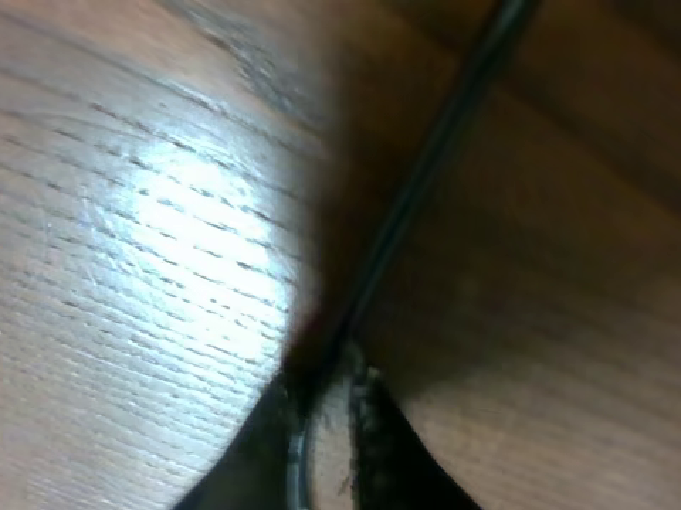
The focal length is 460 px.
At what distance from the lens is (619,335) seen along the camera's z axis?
3.38 inches

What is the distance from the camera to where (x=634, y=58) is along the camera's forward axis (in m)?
0.06

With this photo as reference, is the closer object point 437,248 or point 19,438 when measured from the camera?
point 437,248

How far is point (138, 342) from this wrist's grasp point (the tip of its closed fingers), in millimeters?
41

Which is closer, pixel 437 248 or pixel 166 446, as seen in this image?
pixel 437 248

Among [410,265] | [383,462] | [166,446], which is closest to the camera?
[383,462]

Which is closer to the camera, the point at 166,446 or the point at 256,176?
the point at 256,176

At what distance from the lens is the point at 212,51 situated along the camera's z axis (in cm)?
6.7

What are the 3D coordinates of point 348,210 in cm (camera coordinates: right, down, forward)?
(0.1, -0.8, 7.8)

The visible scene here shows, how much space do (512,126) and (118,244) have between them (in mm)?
71

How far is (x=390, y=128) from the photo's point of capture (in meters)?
0.07

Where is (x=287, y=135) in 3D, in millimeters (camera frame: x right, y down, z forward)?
(-8, -19, 72)

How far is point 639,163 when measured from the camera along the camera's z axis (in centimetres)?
7.1

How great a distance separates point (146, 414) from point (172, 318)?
3.1 cm

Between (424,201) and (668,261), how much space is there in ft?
0.14

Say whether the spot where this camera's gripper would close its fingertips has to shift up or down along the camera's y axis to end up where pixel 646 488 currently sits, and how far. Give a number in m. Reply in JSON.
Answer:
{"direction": "down", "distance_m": 0.017}

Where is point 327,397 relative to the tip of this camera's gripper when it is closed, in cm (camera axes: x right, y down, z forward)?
(0.2, -0.4, 0.3)

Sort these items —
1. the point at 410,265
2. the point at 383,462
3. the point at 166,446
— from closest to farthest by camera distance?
the point at 383,462 < the point at 410,265 < the point at 166,446

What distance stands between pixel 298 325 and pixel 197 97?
45mm

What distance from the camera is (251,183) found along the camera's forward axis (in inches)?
3.01

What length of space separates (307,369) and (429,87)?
0.06 meters

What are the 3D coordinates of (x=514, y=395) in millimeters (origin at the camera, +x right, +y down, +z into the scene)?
(35, 28, 95)

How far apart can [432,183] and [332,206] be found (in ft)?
0.05

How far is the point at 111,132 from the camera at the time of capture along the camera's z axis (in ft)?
0.24

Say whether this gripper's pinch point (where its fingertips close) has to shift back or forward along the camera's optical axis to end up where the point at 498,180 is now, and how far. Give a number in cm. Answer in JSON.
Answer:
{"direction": "back", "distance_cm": 2.1}

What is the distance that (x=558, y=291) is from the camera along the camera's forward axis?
0.08 meters

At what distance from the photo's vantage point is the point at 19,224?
83 mm
